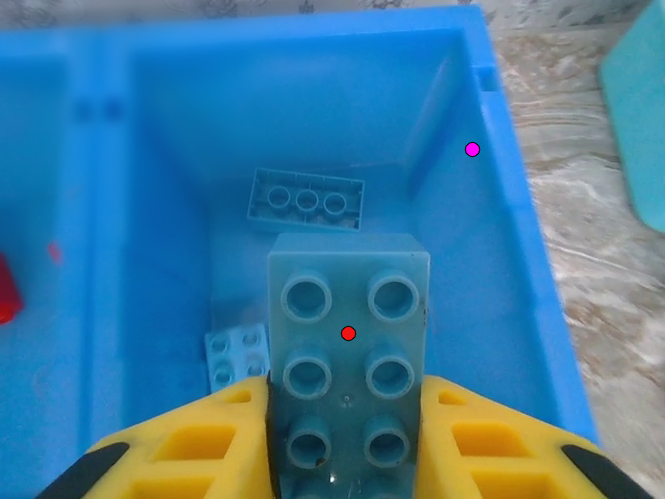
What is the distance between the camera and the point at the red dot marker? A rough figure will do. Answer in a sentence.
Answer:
The point at the red dot marker sits 0.08 m from the camera.
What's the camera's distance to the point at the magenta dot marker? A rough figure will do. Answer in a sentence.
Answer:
The point at the magenta dot marker sits 0.17 m from the camera.
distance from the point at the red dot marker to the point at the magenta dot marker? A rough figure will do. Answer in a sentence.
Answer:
The point at the red dot marker and the point at the magenta dot marker are 0.12 m apart.
